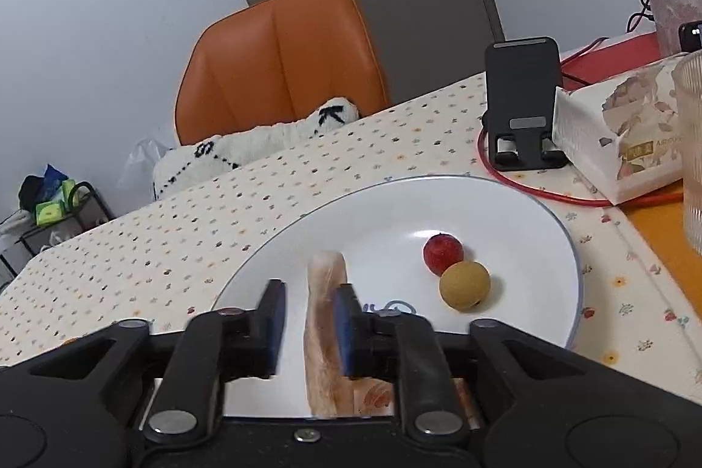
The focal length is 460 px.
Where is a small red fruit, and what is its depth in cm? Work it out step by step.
Position in the image: (443, 253)
Opposite edges: (425, 263), (458, 240)
Size in pixels = sqrt((458 - 425)**2 + (263 - 240)**2) = 40 px
True size ~ 2.3 cm
Depth = focal length * true size / size in pixels = 460 * 2.3 / 40 = 26.4 cm
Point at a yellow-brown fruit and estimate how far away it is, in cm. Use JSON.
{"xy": [464, 284], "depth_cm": 22.0}
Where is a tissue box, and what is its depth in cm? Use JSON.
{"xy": [616, 141], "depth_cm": 21.3}
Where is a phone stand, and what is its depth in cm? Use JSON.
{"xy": [524, 99], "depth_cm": 32.6}
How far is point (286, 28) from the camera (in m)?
0.80
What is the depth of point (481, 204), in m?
0.26
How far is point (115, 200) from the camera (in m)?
1.96
